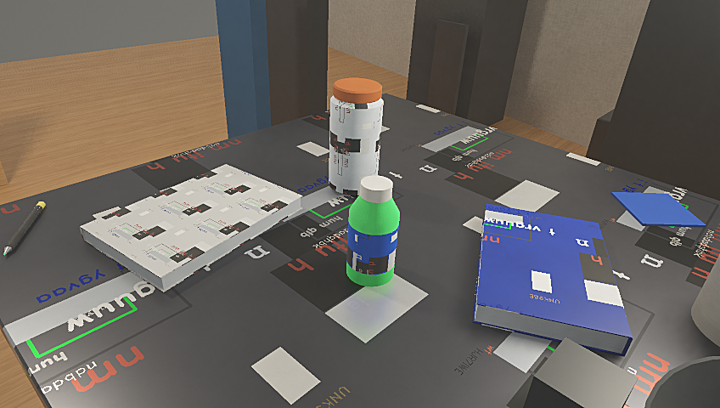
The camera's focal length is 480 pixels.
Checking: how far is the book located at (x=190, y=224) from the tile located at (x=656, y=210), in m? 0.589 meters
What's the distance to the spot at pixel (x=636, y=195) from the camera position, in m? 0.672 meters
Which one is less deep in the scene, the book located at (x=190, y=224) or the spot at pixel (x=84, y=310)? the spot at pixel (x=84, y=310)
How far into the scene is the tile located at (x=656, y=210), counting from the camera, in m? 0.637 meters
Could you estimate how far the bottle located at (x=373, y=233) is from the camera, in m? 0.446 meters
